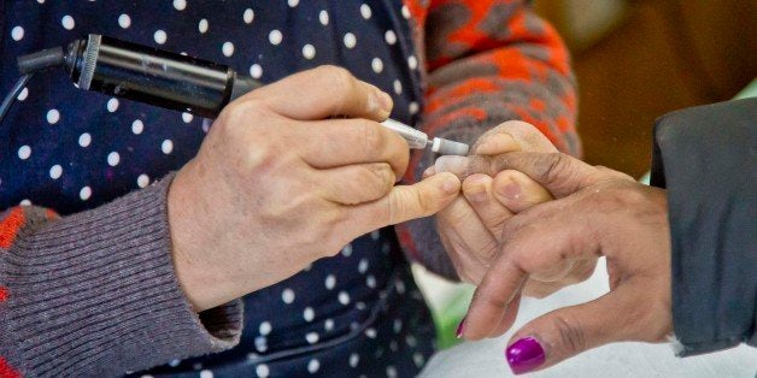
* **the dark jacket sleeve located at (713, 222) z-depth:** 41.3 centimetres
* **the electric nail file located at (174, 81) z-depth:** 48.1 centimetres
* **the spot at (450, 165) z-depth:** 53.1 centimetres
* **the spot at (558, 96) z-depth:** 61.5 centimetres
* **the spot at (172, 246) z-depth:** 50.4 centimetres
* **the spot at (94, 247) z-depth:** 51.0 centimetres
